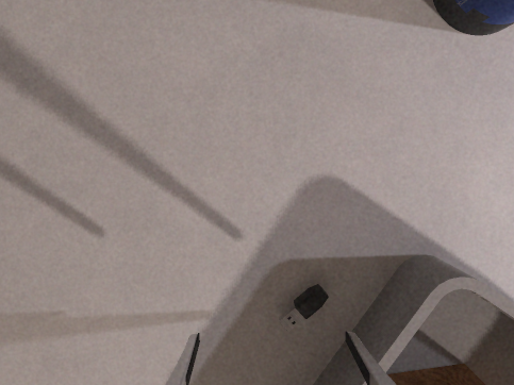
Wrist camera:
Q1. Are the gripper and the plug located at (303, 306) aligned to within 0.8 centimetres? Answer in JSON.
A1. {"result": false}

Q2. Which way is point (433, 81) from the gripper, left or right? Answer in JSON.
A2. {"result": "right"}

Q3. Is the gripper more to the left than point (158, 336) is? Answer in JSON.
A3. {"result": false}

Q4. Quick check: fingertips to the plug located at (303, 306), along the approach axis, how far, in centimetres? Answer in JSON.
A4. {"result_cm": 2.4}

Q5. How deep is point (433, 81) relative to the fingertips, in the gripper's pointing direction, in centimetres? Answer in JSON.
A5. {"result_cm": 3.5}

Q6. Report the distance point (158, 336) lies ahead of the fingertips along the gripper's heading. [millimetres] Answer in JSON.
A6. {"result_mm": 35}

